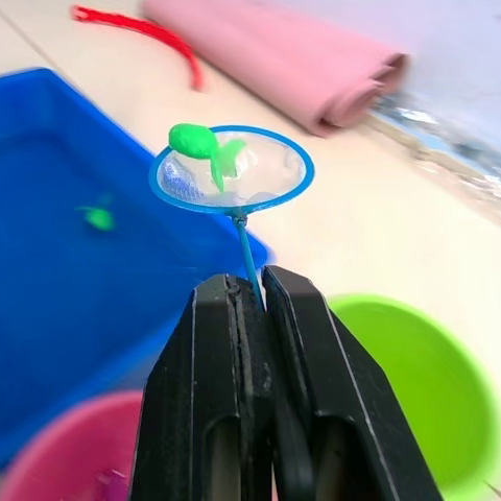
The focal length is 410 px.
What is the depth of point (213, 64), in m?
0.610
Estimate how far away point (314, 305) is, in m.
0.072
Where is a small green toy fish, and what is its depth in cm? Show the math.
Pixel: (190, 140)
Endpoints: (184, 123), (235, 170)
Size in pixels = sqrt((235 - 184)^2 + (170 - 123)^2) = 69 px
Physical size: about 3.4 cm
Depth = focal length * physical size / size in pixels = 410 * 3.4 / 69 = 20.2 cm
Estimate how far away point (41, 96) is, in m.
0.383
